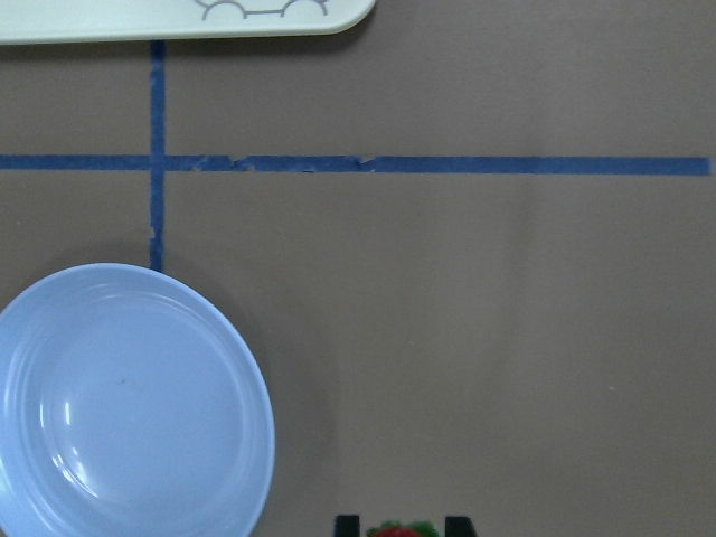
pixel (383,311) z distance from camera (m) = 0.310
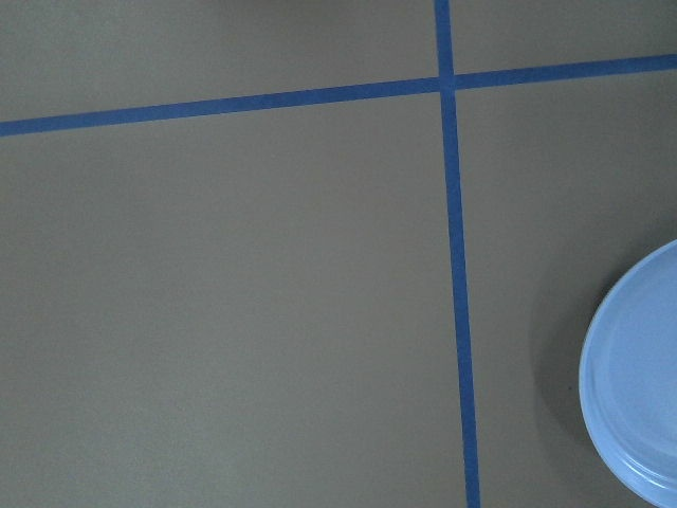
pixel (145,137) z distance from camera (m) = 0.349
